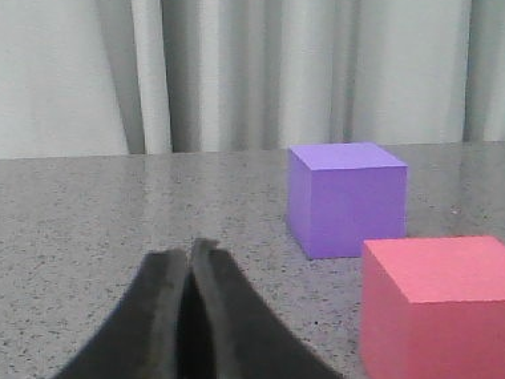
The image puts the purple cube located at (x=348, y=185) at a depth of 40.4 cm.
The purple cube located at (x=348, y=185) is roughly 7.9 cm across.
